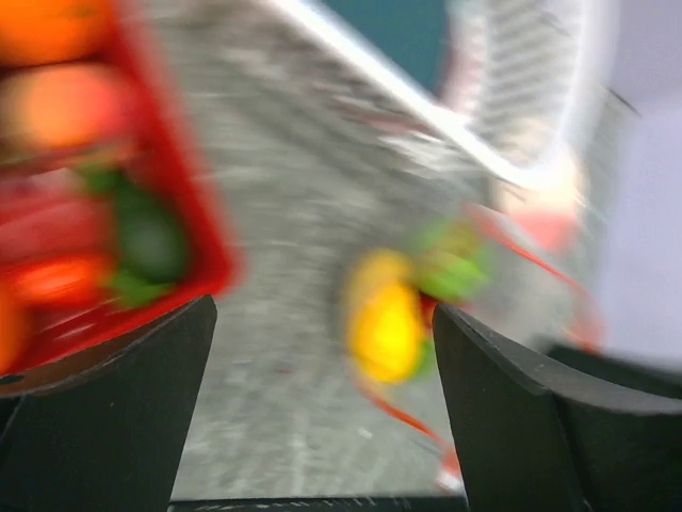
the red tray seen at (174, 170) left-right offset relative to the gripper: Left 116 millimeters
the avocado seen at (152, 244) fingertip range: 198 millimeters
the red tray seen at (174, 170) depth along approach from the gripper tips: 158 millimeters
